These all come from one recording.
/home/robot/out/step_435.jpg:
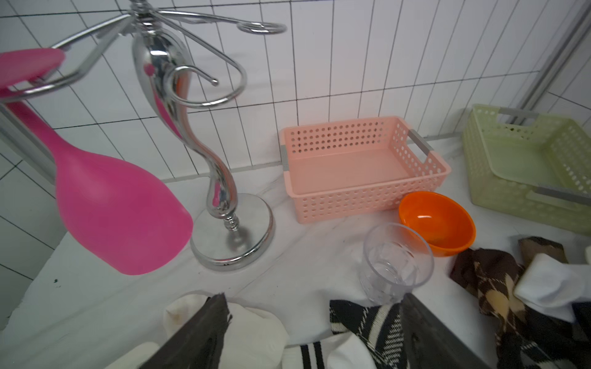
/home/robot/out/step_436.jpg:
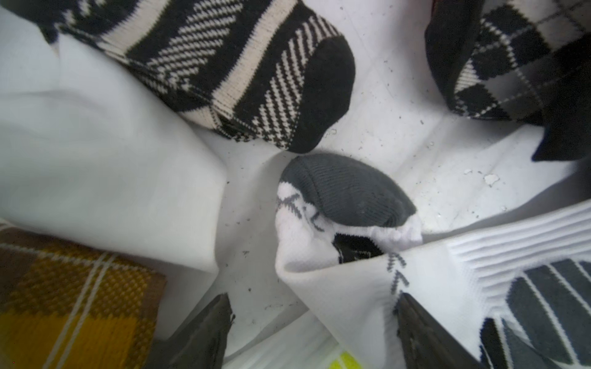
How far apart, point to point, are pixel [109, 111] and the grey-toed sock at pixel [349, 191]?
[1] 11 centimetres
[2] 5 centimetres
1

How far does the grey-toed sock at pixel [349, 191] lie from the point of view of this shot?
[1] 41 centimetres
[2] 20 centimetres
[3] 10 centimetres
3

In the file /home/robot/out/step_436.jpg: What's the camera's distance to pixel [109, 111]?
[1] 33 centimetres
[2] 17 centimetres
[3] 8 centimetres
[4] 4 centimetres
3

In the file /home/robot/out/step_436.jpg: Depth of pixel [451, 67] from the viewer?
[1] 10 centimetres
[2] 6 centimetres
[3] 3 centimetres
1

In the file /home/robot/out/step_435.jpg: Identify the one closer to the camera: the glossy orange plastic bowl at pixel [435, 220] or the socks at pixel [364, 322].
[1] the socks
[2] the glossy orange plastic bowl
1

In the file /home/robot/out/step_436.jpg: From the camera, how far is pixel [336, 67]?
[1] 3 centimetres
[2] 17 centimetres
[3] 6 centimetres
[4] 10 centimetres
4

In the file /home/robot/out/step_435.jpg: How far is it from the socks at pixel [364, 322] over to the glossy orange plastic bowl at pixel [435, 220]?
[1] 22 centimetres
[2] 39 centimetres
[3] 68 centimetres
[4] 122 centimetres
1

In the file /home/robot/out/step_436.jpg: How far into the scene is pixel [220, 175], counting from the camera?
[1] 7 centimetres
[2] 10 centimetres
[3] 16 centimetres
2

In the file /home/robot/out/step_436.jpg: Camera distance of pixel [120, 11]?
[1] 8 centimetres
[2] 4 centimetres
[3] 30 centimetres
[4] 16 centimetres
1

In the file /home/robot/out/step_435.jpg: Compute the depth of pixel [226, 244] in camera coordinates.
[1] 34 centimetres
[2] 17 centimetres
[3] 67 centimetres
1

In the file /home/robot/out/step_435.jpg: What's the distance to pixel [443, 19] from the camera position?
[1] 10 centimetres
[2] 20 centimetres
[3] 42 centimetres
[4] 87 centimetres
3

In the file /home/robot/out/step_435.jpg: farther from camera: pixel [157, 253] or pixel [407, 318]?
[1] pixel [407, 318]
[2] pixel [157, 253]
2

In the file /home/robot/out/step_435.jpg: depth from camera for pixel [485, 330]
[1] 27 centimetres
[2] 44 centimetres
1

